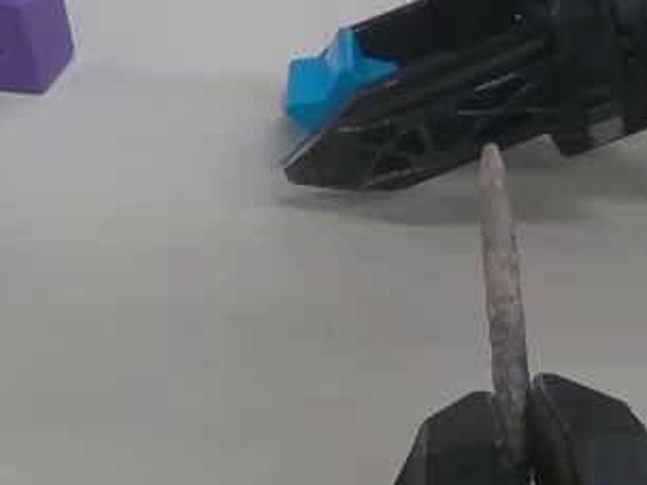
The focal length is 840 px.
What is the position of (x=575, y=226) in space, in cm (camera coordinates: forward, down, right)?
(22.7, -0.5, 6.9)

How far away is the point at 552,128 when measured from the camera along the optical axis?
0.222m

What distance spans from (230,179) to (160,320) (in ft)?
0.196

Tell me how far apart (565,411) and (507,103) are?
146 millimetres

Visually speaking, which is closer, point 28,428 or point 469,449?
point 469,449

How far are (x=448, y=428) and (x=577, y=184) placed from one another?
0.583ft

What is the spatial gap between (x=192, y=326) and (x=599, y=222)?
4.47 inches

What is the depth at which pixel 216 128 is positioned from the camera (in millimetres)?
270

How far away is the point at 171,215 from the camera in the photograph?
0.232 meters

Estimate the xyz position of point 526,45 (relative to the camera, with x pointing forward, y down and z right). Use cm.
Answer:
(21.0, -4.9, 5.1)

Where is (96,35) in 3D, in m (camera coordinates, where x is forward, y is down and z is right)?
(0.322, -0.073, -0.079)

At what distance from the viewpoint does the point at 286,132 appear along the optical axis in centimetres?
26.7

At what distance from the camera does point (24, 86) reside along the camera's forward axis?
0.934 feet

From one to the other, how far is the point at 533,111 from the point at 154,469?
0.128m

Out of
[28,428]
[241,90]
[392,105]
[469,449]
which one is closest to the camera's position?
[469,449]

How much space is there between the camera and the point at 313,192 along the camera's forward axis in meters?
0.241

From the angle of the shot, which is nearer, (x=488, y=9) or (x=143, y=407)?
(x=143, y=407)

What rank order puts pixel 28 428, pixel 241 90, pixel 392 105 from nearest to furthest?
pixel 28 428 < pixel 392 105 < pixel 241 90

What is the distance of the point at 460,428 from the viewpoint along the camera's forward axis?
0.266 feet

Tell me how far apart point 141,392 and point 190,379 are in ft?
0.034

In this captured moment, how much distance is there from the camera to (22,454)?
0.168 m

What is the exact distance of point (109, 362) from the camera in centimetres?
18.8
